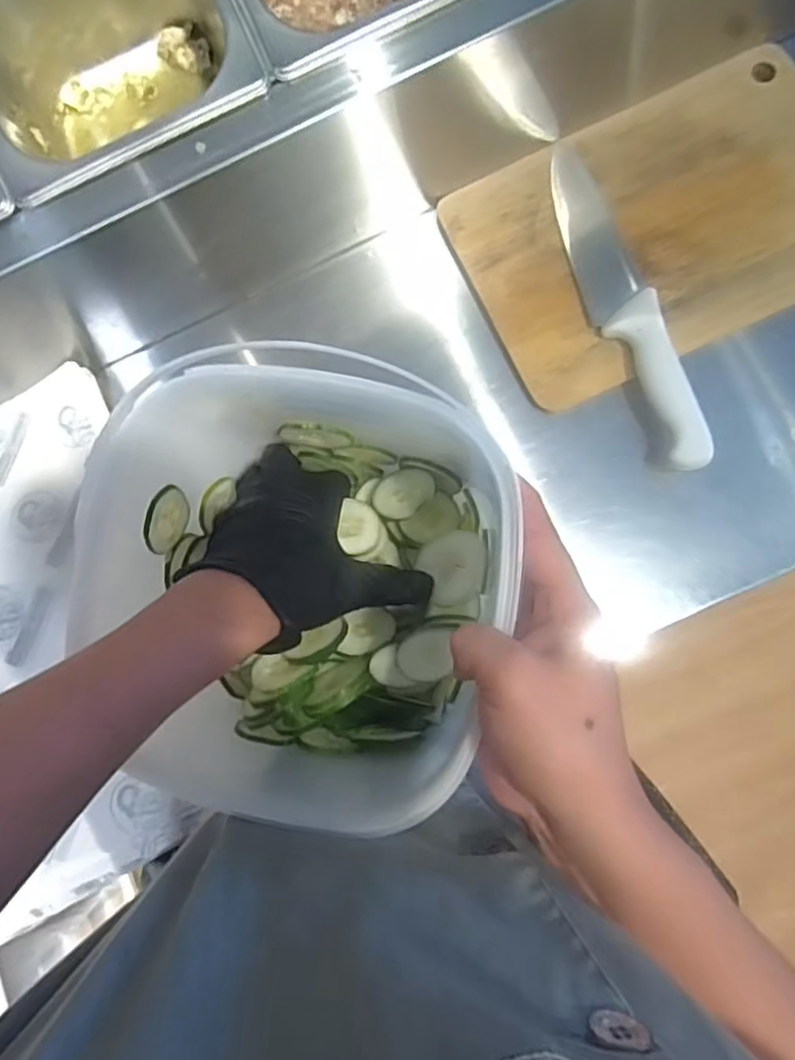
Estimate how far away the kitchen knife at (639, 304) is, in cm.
49.0
